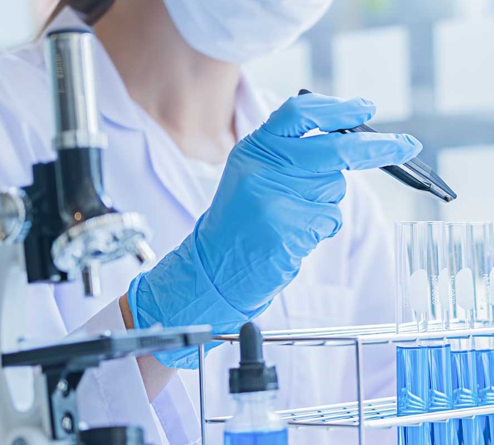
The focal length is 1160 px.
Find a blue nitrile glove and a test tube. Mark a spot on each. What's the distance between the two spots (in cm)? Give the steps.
Blue nitrile glove: at (263, 218), depth ≈ 69.0 cm
Test tube: at (420, 275), depth ≈ 68.5 cm
Offset in the image plane ≈ 9.9 cm
Depth offset = 69.0 - 68.5 = 0.5 cm
Distance = √(offset in the image plane² + depth offset²) = √(9.9² + 0.5²) = 9.9 cm
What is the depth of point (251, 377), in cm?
57.4
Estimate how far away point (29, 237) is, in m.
0.547
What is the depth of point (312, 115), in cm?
68.5
